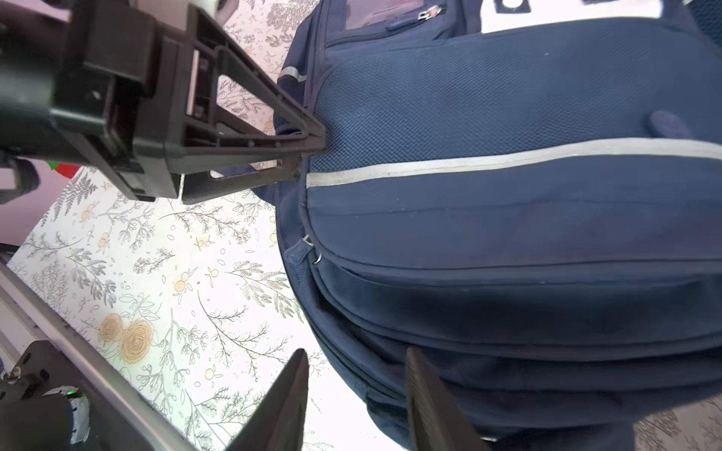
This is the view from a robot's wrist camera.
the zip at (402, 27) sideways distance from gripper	right 4 cm
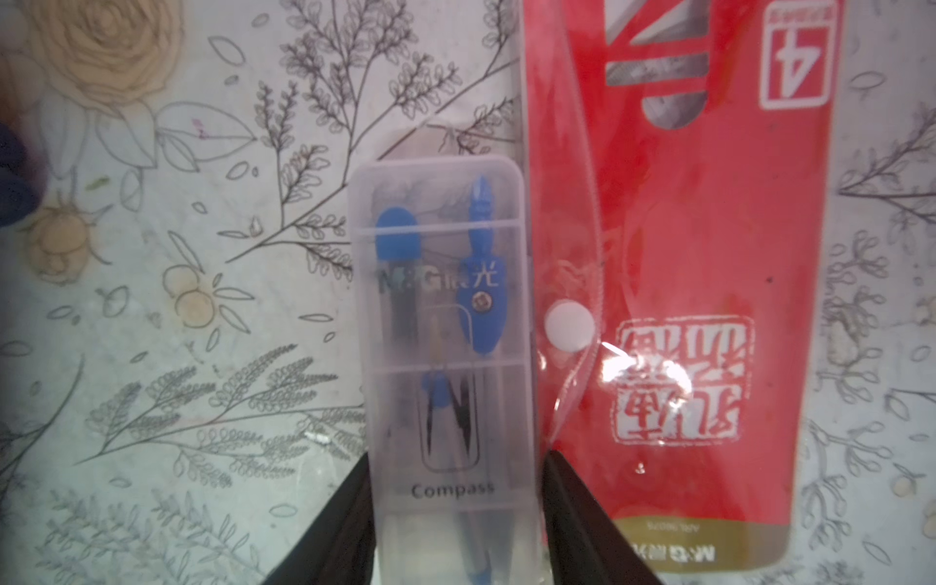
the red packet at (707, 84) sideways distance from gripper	right 6 cm
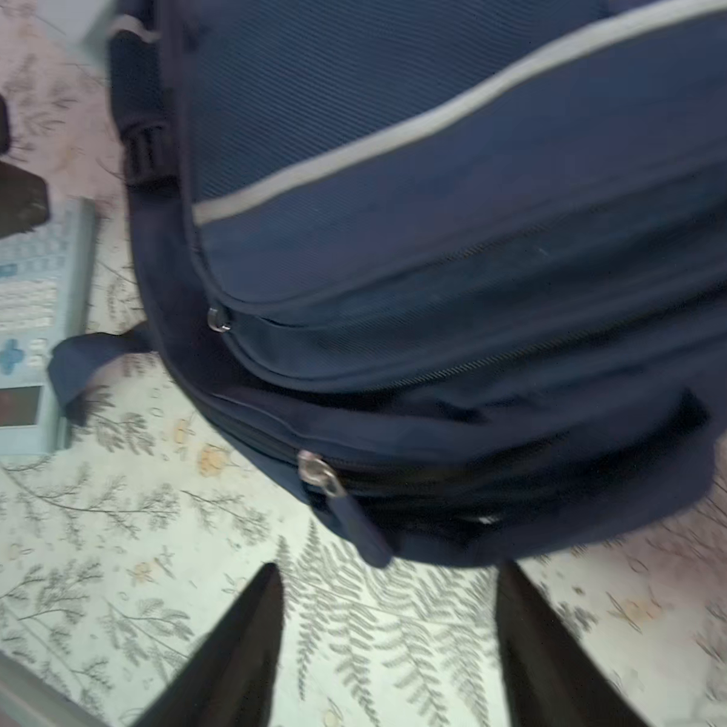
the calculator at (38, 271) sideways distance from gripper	left 23 cm
